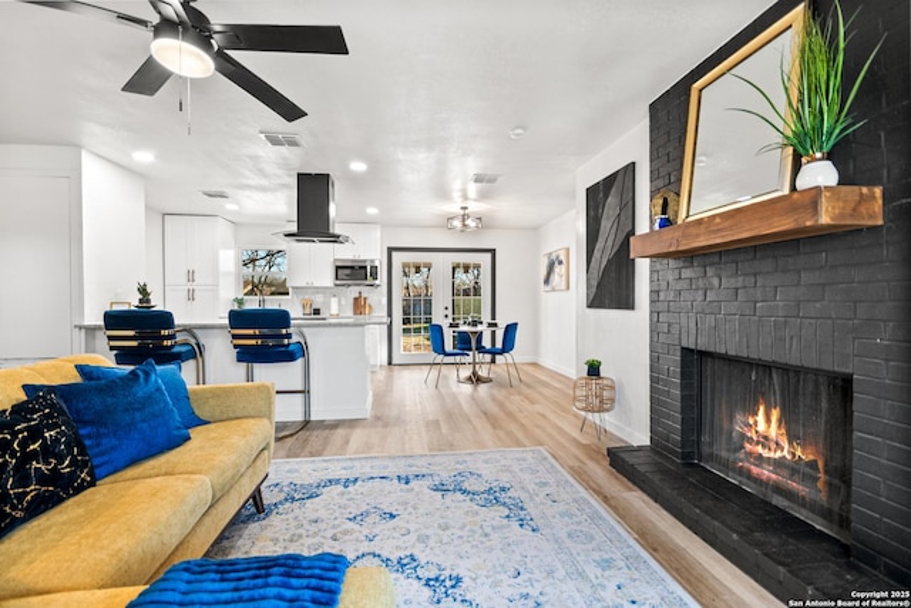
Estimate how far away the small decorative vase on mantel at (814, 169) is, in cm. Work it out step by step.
Edge pixels: (794, 178), (839, 178)
Actual size ≈ 16.7 cm
Size in pixels = 839 − 794 = 45 px
Focal length ≈ 430 px
Depth = focal length × actual size ÷ size in pixels = 430 × 16.7 ÷ 45 = 159.6 cm
